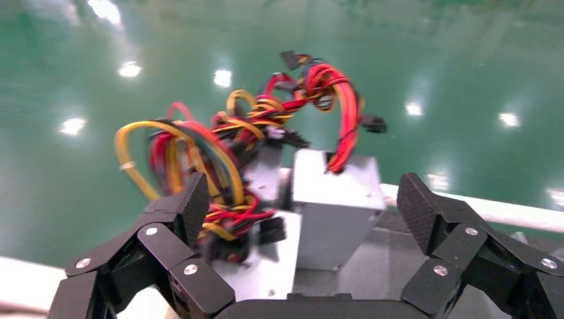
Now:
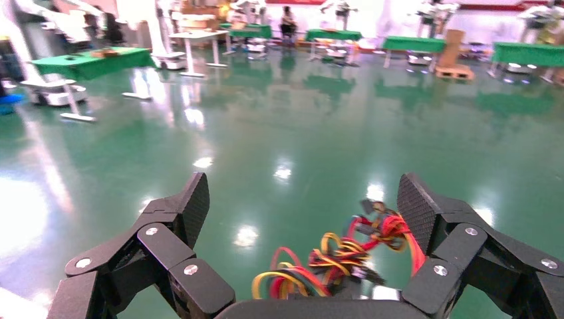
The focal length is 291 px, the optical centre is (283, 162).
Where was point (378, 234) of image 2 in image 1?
[303, 91]
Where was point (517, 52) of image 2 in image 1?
out of view
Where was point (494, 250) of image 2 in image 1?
on the gripper
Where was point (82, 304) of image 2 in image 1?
on the gripper
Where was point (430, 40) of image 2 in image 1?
out of view
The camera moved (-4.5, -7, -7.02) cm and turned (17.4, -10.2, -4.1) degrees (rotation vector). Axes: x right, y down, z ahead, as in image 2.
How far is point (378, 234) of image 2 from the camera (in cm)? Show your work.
In image 1: (303, 91)
Lens distortion: small
With the camera's turn undone = (303, 91) rotated by (-17.4, 10.2, 4.1) degrees = (357, 184)
Parallax in y = 184 - 234 = -50 px
Pixels from centre = 184 - 162 = 22 px
Depth = (focal length · move down - pixels from centre · move ahead) / parallax = (291 · (-7) - 22 · (-7.02)) / (-50) = (-2037 - (-154.44)) / (-50) = -1882.56 / (-50) = 37.7 cm
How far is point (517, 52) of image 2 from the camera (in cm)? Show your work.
In image 1: out of view, so can't triangulate
Depth ≈ 415.7 cm
